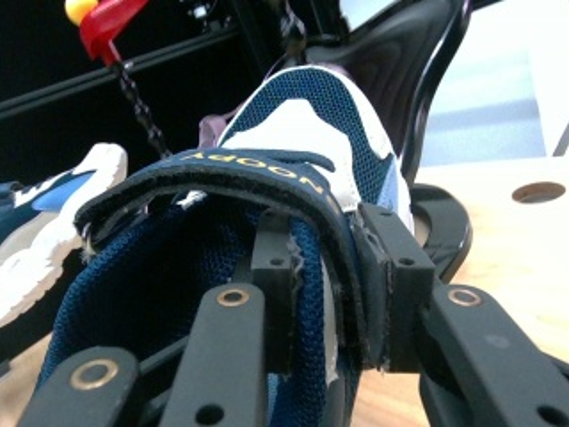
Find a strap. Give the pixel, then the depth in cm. 246,175, 8.9 cm
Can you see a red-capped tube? No.
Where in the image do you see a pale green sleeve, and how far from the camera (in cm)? Can't see any pale green sleeve.
